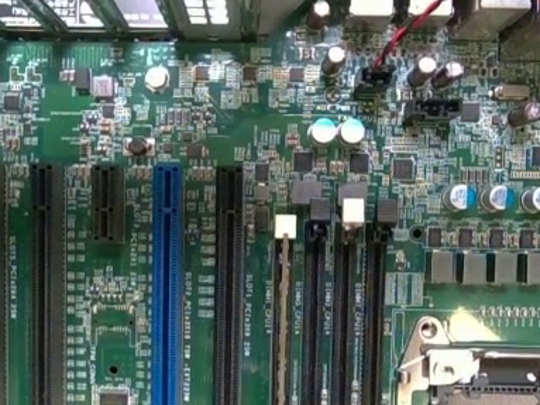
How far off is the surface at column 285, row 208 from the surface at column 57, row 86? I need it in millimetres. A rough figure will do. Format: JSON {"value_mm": 88}
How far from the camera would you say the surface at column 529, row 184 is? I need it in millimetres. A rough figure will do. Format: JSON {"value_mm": 192}
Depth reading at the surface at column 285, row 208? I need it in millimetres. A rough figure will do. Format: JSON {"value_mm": 190}
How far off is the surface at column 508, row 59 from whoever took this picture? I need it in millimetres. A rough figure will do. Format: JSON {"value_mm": 194}
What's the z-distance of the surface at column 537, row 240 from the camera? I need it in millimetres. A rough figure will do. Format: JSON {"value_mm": 191}
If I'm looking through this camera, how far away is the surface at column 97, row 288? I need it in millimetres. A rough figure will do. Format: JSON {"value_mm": 187}
